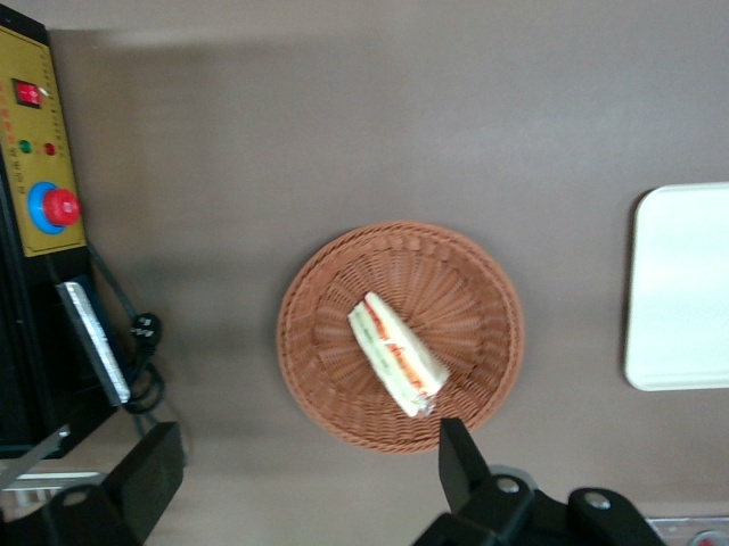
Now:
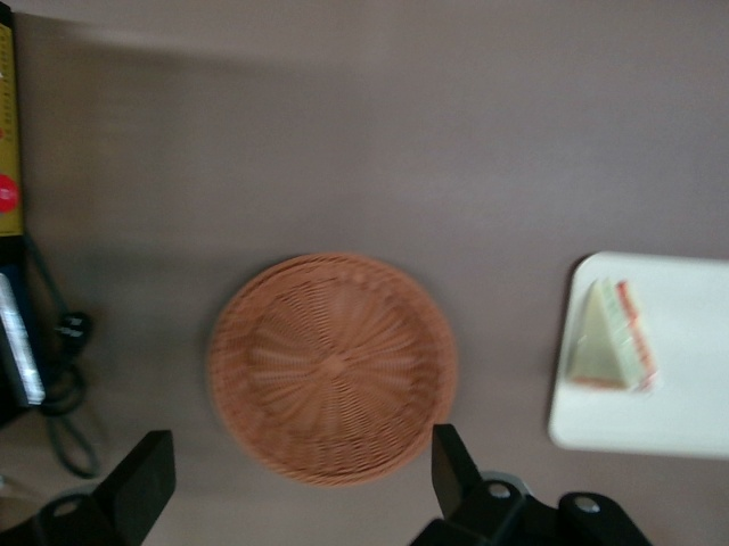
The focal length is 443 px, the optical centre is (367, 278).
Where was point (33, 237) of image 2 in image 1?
[96, 246]
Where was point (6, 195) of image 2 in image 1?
[68, 208]
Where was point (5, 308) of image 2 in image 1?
[83, 315]
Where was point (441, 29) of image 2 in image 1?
out of view
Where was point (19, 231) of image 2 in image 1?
[84, 242]
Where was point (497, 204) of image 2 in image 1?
[546, 150]
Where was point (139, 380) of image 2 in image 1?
[212, 371]
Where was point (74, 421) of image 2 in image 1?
[158, 416]
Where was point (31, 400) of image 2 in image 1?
[122, 399]
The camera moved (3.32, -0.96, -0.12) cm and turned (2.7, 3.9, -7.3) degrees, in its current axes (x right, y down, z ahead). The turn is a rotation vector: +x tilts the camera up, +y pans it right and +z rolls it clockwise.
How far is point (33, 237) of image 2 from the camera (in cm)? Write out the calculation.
In image 1: (96, 246)
Lens distortion: small
Without the rotation = (96, 246) rotated by (-2.7, -3.9, 7.3) degrees = (59, 228)
Parallax in x = 59 - 33 = 26 px
Pixels from centre = 59 - 367 = -308 px
Depth = (focal length × move right - pixels from centre × move ahead) / parallax = (443 × 3.32 - (-308) × (-0.12)) / 26 = (1470.76 - 36.96) / 26 = 1433.8 / 26 = 55.1 cm
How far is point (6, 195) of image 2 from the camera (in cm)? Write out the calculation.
In image 1: (68, 208)
Lens distortion: small
Without the rotation = (68, 208) rotated by (-2.7, -3.9, 7.3) degrees = (36, 185)
Parallax in x = 36 - 6 = 30 px
Pixels from centre = 36 - 367 = -331 px
Depth = (focal length × move right - pixels from centre × move ahead) / parallax = (443 × 3.32 - (-331) × (-0.12)) / 30 = (1470.76 - 39.72) / 30 = 1431.04 / 30 = 47.7 cm
